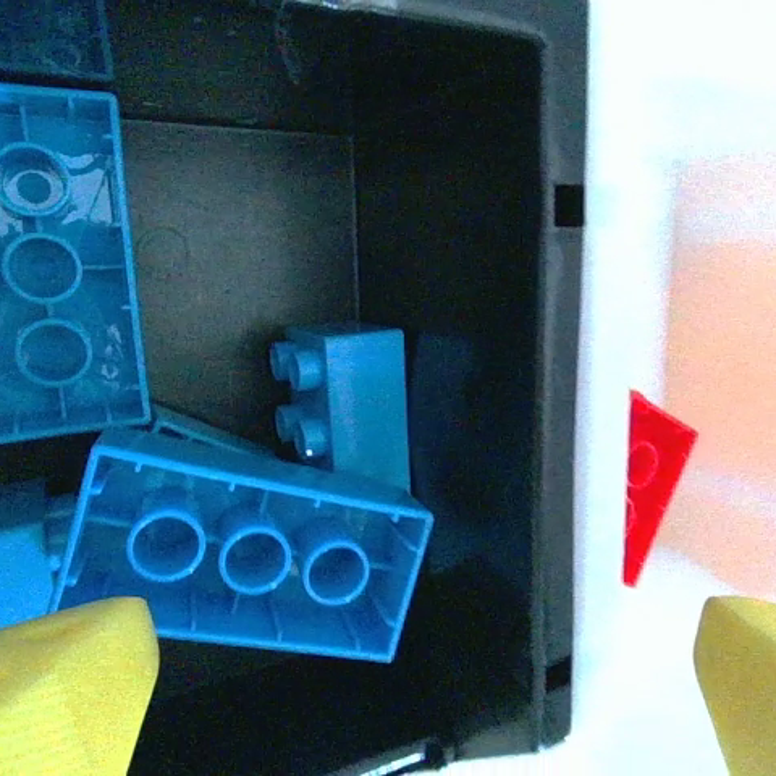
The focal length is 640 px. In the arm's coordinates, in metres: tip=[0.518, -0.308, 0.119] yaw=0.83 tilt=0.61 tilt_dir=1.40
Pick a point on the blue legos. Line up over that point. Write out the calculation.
Blue legos: pixel (244, 558)
Where the gripper would land: (328, 547)
Error right in the picture ~ -0.014 m
Error up in the picture ~ -0.002 m
Picture right, in the arm's axes = (cos(yaw), sin(yaw)) = (cos(0.83), sin(0.83)) = (0.675, 0.738)
Picture up, in the arm's axes = (-sin(yaw), cos(yaw)) = (-0.738, 0.675)
Move = error right * picture right + error up * picture up = -0.014 * (0.675, 0.738) + (-0.002) * (-0.738, 0.675) = (-0.008, -0.012) m
Goal = tip + move = (0.518, -0.308) + (-0.008, -0.012) = (0.510, -0.320) m
Distance to move = sqrt((-0.008)**2 + (-0.012)**2) = 0.014 m
Lined up already (within 0.02 m)? 0.014 < 0.02, so yes
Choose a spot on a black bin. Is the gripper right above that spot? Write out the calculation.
Black bin: pixel (560, 406)
Where the gripper would land: (328, 547)
Error right in the picture ~ 0.035 m
Error up in the picture ~ 0.029 m
Picture right, in the arm's axes = (cos(yaw), sin(yaw)) = (cos(0.83), sin(0.83)) = (0.675, 0.738)
Picture up, in the arm's axes = (-sin(yaw), cos(yaw)) = (-0.738, 0.675)
Move = error right * picture right + error up * picture up = 0.035 * (0.675, 0.738) + 0.029 * (-0.738, 0.675) = (0.002, 0.045) m
Goal = tip + move = (0.518, -0.308) + (0.002, 0.045) = (0.520, -0.263) m
Distance to move = sqrt(0.002**2 + 0.045**2) = 0.045 m
Lined up (within 0.02 m)? 0.045 >= 0.02, so no
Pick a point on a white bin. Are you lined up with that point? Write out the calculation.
White bin: pixel (754, 194)
Where the gripper would land: (328, 547)
Error right in the picture ~ 0.154 m
Error up in the picture ~ 0.081 m
Picture right, in the arm's axes = (cos(yaw), sin(yaw)) = (cos(0.83), sin(0.83)) = (0.675, 0.738)
Picture up, in the arm's axes = (-sin(yaw), cos(yaw)) = (-0.738, 0.675)
Move = error right * picture right + error up * picture up = 0.154 * (0.675, 0.738) + 0.081 * (-0.738, 0.675) = (0.044, 0.168) m
Goal = tip + move = (0.518, -0.308) + (0.044, 0.168) = (0.562, -0.140) m
Distance to move = sqrt(0.044**2 + 0.168**2) = 0.174 m
Lined up (within 0.02 m)? 0.174 >= 0.02, so no
